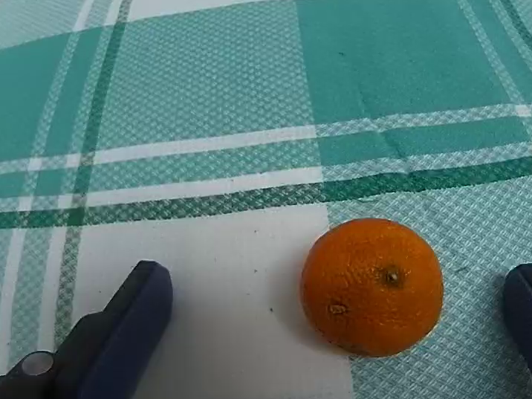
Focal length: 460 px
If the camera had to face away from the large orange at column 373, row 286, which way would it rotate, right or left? left
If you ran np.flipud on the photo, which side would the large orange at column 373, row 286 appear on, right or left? right
